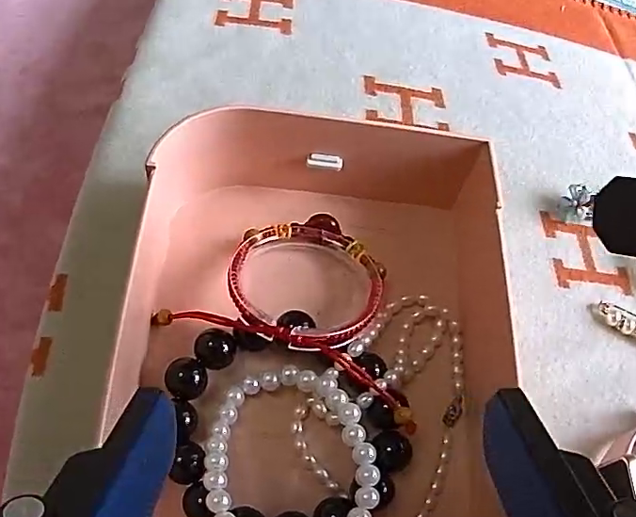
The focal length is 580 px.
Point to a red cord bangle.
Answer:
(308, 283)

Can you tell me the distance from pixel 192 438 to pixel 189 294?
5.8 centimetres

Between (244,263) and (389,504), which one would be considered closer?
(389,504)

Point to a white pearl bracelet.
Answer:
[223,462]

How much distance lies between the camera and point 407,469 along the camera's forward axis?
19.9cm

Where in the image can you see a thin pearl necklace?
(459,374)

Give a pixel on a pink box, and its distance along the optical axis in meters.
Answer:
(472, 218), 0.233 meters

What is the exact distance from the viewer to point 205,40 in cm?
30.9

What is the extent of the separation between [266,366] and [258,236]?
0.054 metres

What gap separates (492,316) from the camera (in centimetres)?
20.2

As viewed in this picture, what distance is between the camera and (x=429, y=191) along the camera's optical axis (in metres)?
0.252

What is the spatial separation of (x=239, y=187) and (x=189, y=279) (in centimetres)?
4.9

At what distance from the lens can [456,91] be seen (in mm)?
315

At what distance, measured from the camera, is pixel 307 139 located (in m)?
0.230

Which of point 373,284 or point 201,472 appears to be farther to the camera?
point 373,284

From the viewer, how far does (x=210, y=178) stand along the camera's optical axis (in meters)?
0.240

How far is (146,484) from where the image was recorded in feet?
0.312

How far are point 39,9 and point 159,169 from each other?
429mm

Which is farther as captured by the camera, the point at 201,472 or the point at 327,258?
the point at 327,258

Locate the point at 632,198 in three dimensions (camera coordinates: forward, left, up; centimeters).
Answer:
(12.1, -7.3, 1.4)

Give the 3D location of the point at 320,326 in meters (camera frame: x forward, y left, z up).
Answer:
(0.223, -0.001, -0.026)
